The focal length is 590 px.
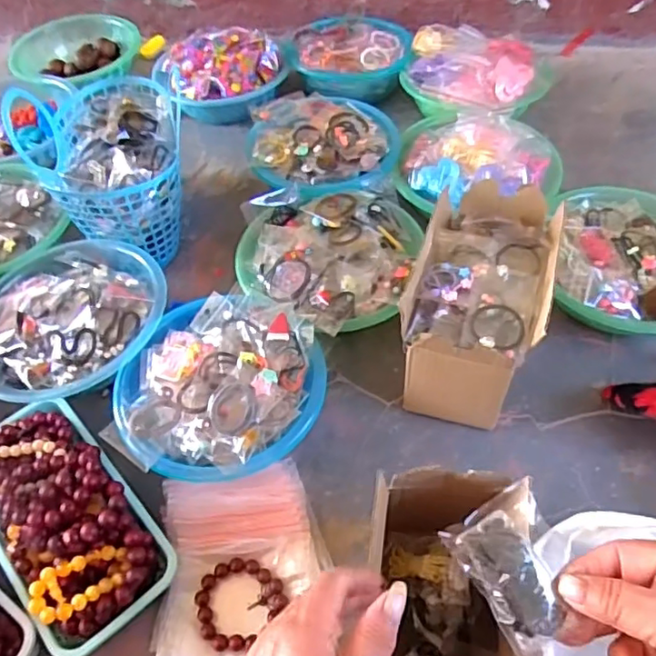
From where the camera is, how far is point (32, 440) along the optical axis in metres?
0.602

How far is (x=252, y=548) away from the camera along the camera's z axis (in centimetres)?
57.5

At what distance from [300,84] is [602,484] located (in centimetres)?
80.8

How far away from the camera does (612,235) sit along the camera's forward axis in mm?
782

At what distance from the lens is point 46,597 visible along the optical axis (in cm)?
51.6

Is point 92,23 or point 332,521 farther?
point 92,23

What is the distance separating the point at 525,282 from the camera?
582 mm

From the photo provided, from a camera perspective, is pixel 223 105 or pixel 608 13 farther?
pixel 608 13

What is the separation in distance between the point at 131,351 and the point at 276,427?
193 millimetres

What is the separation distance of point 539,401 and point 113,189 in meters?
0.577

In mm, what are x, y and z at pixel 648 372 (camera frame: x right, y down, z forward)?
(386, 53, 715)

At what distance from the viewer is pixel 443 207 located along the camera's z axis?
657mm

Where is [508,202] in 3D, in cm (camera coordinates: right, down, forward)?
(20.1, -14.0, 66.0)

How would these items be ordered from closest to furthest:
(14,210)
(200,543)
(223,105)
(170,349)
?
(200,543) < (170,349) < (14,210) < (223,105)

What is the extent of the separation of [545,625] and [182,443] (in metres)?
0.404

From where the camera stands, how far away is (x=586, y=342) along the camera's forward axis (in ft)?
2.440

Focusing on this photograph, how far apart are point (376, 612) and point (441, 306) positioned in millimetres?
328

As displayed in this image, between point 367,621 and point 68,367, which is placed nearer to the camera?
point 367,621

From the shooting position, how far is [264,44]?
1.036 m

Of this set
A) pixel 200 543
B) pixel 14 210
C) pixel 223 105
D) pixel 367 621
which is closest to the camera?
pixel 367 621

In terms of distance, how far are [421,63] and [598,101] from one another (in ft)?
1.126

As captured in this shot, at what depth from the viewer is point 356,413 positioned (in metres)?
0.699

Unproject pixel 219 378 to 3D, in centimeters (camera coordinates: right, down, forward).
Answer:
(-11.4, 5.3, 62.1)
